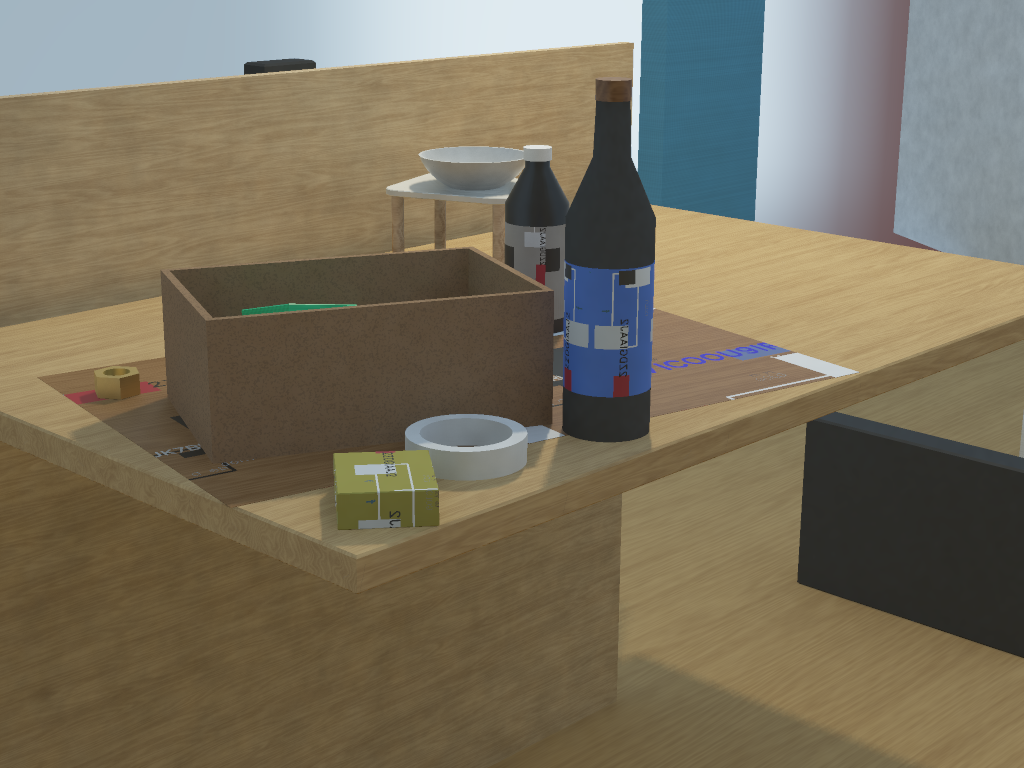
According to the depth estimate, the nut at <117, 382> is 1.51 m from the camera.
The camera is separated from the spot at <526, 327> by 1.41 m.
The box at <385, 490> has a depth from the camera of 1.20 m.
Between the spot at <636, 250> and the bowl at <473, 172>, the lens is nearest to the spot at <636, 250>.
